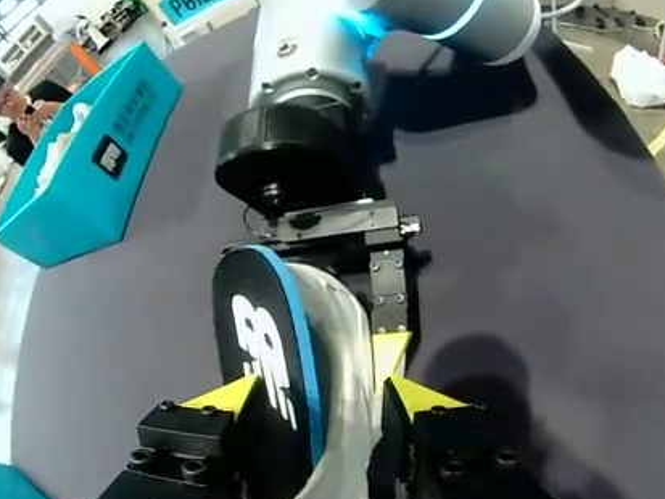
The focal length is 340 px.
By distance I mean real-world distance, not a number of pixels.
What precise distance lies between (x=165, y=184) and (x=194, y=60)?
421 mm

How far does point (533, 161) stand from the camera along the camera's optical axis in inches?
10.09

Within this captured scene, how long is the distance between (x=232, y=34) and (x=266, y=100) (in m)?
0.617

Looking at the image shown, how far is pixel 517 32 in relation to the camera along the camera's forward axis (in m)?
0.197

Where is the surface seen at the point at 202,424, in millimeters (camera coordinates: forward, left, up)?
(79, 35, -48)

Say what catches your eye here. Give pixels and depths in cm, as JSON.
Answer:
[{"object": "insole", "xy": [268, 367], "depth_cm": 11.7}]

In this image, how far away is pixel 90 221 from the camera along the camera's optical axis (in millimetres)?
371

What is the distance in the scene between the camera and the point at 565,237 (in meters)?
0.219

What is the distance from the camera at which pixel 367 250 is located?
7.75 inches

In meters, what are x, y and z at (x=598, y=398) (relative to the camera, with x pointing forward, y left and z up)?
(0.160, -0.179, -0.100)

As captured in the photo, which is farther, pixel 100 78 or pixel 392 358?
pixel 100 78

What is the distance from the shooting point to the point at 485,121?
0.963 feet

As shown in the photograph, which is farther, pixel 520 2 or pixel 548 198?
pixel 548 198

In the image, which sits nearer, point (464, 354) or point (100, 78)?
point (464, 354)

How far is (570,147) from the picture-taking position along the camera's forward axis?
24.9cm

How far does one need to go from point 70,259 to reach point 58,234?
0.095 metres

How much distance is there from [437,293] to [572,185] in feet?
0.504

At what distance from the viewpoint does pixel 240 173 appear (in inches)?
6.50
